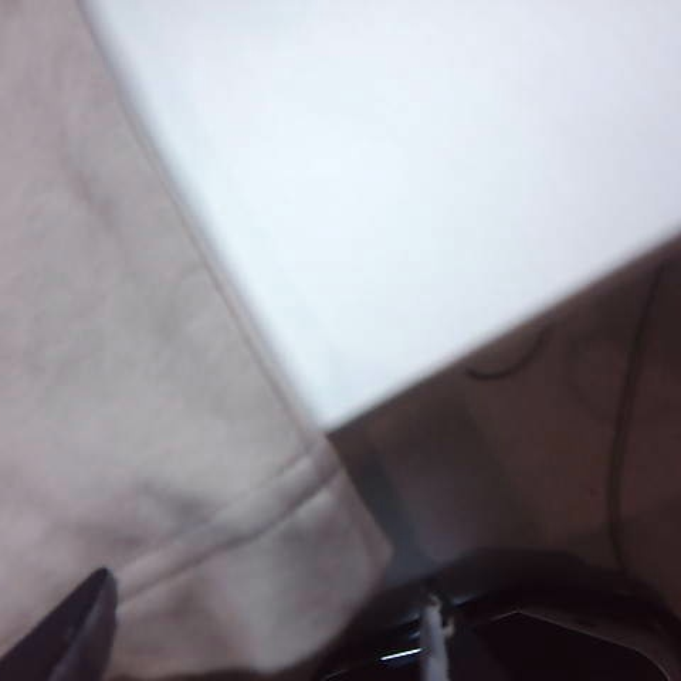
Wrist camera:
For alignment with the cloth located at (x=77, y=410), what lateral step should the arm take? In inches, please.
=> 1.6 in left
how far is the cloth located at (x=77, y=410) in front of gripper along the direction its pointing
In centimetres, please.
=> about 3.5 cm
